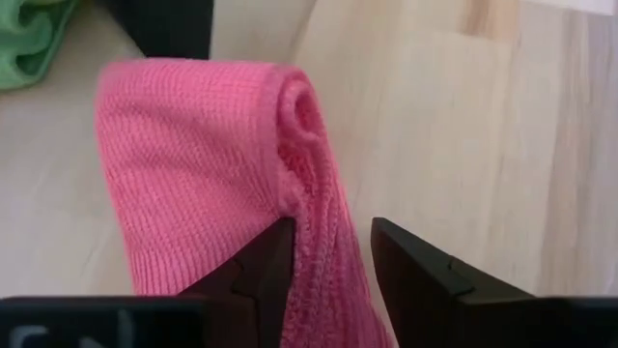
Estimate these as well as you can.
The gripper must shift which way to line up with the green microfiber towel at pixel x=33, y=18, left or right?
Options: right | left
left

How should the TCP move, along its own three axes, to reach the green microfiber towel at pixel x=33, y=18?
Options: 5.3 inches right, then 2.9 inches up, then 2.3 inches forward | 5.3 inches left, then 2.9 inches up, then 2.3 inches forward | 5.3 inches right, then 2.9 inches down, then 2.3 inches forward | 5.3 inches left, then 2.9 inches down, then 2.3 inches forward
5.3 inches left, then 2.9 inches up, then 2.3 inches forward

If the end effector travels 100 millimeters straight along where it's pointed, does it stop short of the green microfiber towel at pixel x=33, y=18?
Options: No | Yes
No

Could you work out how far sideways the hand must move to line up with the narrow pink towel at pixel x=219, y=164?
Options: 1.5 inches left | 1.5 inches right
1.5 inches left

